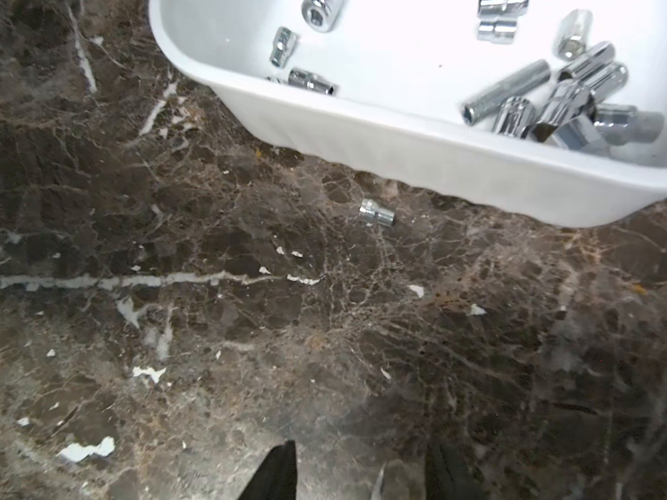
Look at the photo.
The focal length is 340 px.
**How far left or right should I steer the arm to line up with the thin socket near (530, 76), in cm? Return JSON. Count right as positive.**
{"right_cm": 8.7}

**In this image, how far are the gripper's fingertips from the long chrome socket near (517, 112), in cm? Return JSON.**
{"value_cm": 16.1}

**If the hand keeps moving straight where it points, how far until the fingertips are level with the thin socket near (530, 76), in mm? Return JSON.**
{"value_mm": 132}

